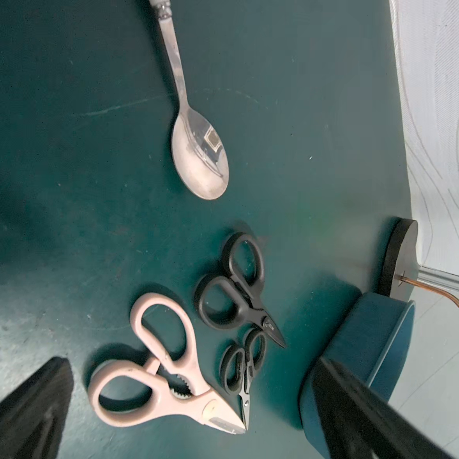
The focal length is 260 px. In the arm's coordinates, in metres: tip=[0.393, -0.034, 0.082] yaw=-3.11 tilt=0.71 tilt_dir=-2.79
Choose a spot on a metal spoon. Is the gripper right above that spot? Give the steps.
Metal spoon: at (200, 162)
Going straight down, the gripper lands at: (113, 295)
Offset right in the picture ≈ 0.050 m
Offset up in the picture ≈ 0.068 m
Picture right, in the arm's axes = (cos(yaw), sin(yaw)) = (cos(-3.11), sin(-3.11)) = (-1.000, -0.032)
Picture up, in the arm's axes = (-sin(yaw), cos(yaw)) = (0.032, -1.000)
Move = offset right × picture right + offset up × picture up = 0.050 × (-1.000, -0.032) + 0.068 × (0.032, -1.000) = (-0.048, -0.070) m
Goal = tip + move = (0.393, -0.034) + (-0.048, -0.070) = (0.345, -0.104) m
Distance to move = √((-0.048)² + (-0.070)²) = 0.085 m
Lined up (within 0.02 m)? 0.085 ≥ 0.02, so no
